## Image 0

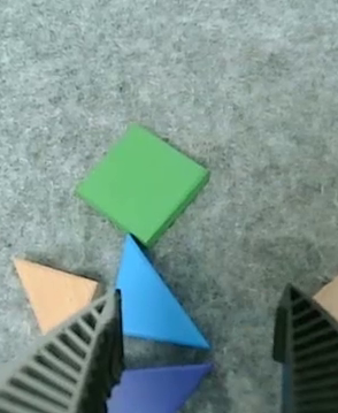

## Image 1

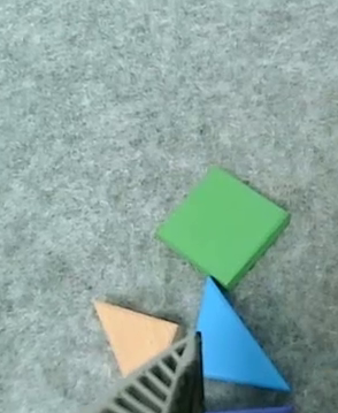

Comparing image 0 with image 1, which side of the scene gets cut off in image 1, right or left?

right

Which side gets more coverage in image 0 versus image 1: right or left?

right

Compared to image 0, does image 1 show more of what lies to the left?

yes

